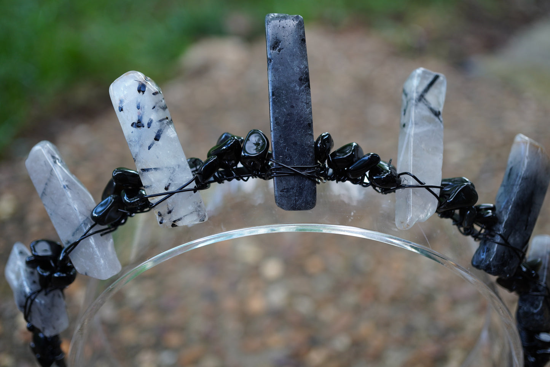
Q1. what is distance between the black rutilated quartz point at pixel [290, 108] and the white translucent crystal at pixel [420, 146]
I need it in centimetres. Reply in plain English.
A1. approx 3.6 cm

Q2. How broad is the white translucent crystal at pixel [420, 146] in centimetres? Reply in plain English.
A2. Close to 1.2 cm.

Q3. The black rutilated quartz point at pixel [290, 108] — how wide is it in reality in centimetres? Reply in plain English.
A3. About 1.0 cm across.

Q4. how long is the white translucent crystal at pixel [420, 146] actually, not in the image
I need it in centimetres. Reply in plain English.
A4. Maybe 4.2 cm.

